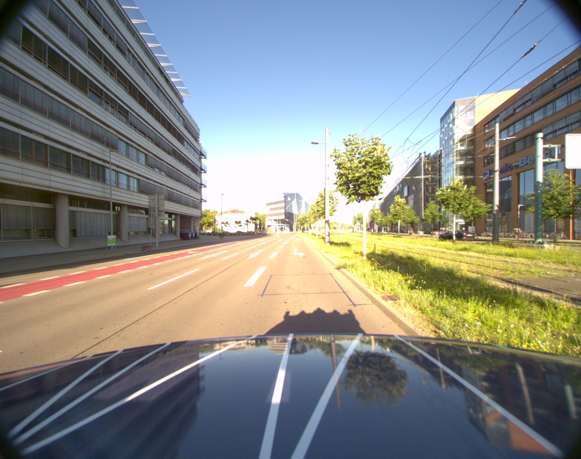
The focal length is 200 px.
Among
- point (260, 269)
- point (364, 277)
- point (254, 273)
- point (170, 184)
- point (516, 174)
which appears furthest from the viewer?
point (516, 174)

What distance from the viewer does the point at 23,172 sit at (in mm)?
11902

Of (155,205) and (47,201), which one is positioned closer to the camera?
(47,201)

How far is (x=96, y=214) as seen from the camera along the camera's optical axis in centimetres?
1809

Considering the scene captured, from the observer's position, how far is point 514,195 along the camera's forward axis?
33.4 meters

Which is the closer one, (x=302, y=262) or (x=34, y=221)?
(x=302, y=262)

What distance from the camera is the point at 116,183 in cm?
1907

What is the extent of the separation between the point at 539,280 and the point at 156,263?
55.2 ft

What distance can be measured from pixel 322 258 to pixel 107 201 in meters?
19.5

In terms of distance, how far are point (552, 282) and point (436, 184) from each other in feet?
205

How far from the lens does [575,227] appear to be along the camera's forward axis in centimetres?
2535

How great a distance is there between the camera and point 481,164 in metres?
41.4

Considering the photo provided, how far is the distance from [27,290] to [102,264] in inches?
226

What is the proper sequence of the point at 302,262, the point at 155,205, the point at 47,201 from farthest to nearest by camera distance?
the point at 155,205 → the point at 47,201 → the point at 302,262

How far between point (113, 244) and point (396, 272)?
22147mm

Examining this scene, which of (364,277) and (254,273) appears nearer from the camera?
(364,277)

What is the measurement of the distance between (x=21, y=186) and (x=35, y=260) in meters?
4.47

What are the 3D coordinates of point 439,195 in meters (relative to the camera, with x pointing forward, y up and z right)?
(19.94, 3.59, 14.44)

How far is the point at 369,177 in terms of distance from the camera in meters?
7.93

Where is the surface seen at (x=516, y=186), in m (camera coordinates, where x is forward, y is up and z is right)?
(33.12, 7.29, 36.52)

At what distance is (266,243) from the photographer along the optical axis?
25540mm

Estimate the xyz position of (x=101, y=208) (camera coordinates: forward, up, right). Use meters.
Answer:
(18.77, 2.14, -17.51)

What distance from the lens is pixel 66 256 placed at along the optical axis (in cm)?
1415
